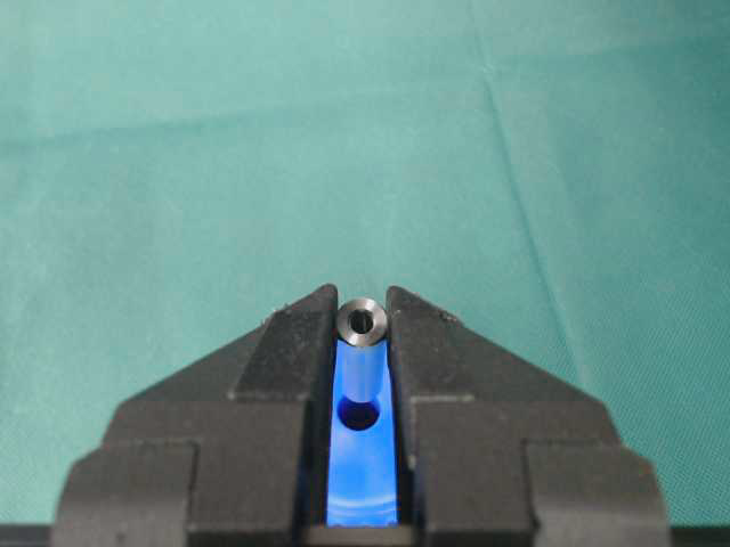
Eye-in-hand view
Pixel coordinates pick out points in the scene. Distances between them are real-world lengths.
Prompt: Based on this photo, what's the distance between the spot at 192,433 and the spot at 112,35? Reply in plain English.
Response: I get 0.324 m.

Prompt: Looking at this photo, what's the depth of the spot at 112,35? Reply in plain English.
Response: The spot at 112,35 sits about 0.362 m away.

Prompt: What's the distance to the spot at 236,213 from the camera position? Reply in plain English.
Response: Its depth is about 0.316 m.

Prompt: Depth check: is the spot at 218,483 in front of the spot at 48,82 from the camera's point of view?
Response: Yep.

